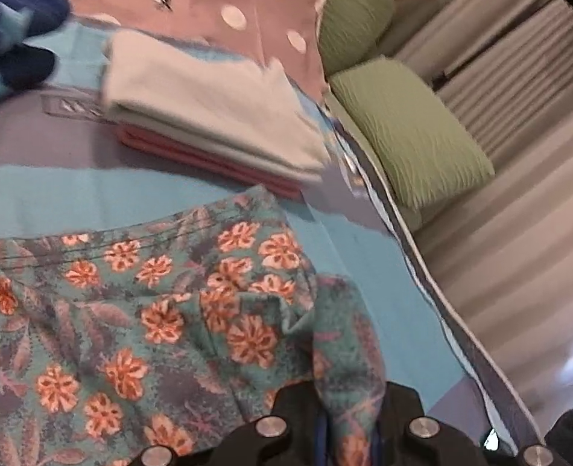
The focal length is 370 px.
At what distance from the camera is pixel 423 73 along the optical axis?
1218 mm

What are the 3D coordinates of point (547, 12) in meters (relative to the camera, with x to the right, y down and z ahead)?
(0.823, -0.767, 0.839)

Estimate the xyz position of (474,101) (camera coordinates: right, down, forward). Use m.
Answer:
(0.602, -0.448, 1.056)

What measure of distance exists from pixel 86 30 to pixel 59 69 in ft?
0.64

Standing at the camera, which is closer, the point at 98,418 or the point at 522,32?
the point at 98,418

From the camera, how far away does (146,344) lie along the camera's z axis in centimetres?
13.5

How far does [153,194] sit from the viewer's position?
10.07 inches

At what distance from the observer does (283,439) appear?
72mm

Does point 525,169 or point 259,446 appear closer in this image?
point 259,446

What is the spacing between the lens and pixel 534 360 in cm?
93.2

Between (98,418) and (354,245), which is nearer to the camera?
(98,418)

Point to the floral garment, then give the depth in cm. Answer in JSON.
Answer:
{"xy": [114, 360], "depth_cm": 12.3}

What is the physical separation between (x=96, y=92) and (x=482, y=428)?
2.048ft

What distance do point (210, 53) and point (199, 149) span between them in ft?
1.39

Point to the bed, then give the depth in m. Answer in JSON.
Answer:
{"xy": [41, 191], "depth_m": 0.197}

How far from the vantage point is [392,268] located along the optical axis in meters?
0.50

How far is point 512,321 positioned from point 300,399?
3.889ft

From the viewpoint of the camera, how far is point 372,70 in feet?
3.63

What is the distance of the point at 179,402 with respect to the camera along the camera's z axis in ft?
0.41
